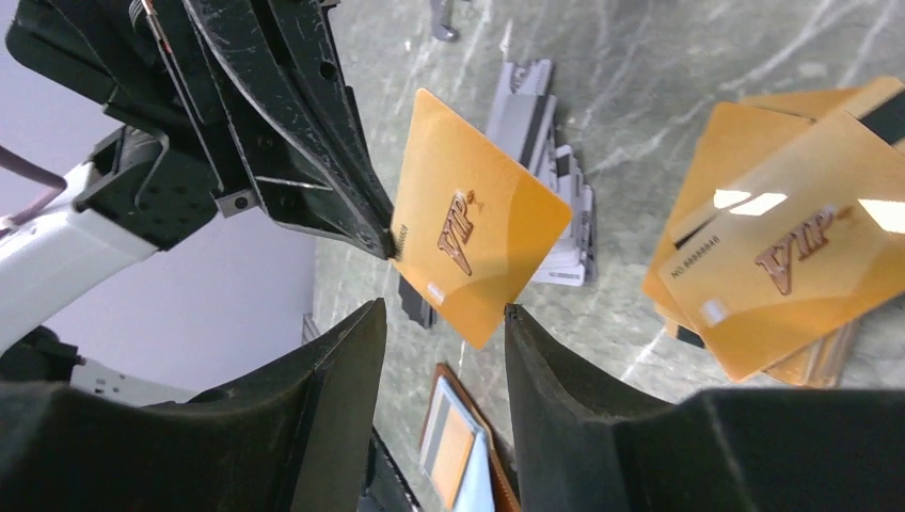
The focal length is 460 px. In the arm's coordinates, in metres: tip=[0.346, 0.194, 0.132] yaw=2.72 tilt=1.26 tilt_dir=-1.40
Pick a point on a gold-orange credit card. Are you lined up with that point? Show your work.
Gold-orange credit card: pixel (481, 219)
Spot straight below the gripper: (484, 310)
Error right in the image ≈ 0.013 m
Error up in the image ≈ 0.029 m
Image right, in the arm's axes = (cos(yaw), sin(yaw)) = (cos(2.72), sin(2.72)) = (-0.912, 0.409)
Image up, in the arm's axes = (-sin(yaw), cos(yaw)) = (-0.409, -0.912)
Move = error right * image right + error up * image up = 0.013 * (-0.912, 0.409) + 0.029 * (-0.409, -0.912) = (-0.024, -0.021) m
New position = tip + move = (0.346, 0.194) + (-0.024, -0.021) = (0.322, 0.173) m
Distance to move = sqrt((-0.024)^2 + (-0.021)^2) = 0.032 m
Lined up (within 0.02 m)? 0.032 >= 0.02, so no
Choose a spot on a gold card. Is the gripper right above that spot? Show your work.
Gold card: pixel (787, 267)
Spot straight below the gripper: (484, 310)
Error right in the image ≈ 0.052 m
Error up in the image ≈ 0.014 m
Image right, in the arm's axes = (cos(yaw), sin(yaw)) = (cos(2.72), sin(2.72)) = (-0.912, 0.409)
Image up, in the arm's axes = (-sin(yaw), cos(yaw)) = (-0.409, -0.912)
Move = error right * image right + error up * image up = 0.052 * (-0.912, 0.409) + 0.014 * (-0.409, -0.912) = (-0.053, 0.008) m
New position = tip + move = (0.346, 0.194) + (-0.053, 0.008) = (0.293, 0.202) m
Distance to move = sqrt((-0.053)^2 + 0.008^2) = 0.054 m
Lined up (within 0.02 m)? 0.054 >= 0.02, so no
